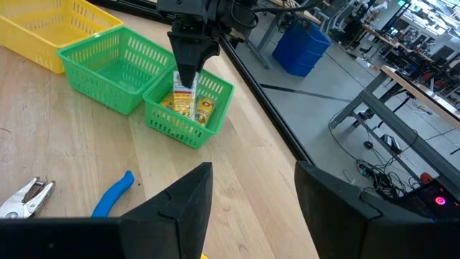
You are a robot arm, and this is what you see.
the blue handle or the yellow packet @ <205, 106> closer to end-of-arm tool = The blue handle
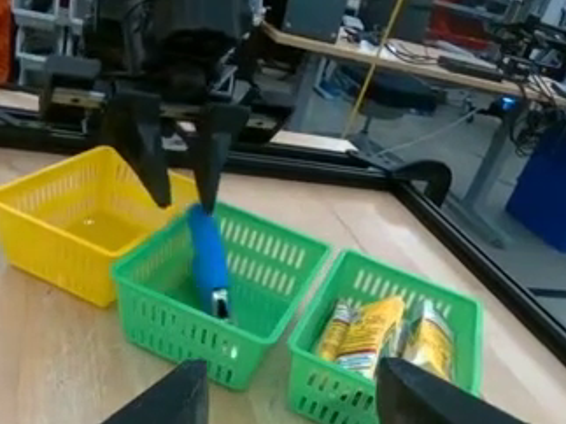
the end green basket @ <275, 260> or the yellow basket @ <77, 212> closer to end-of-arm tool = The end green basket
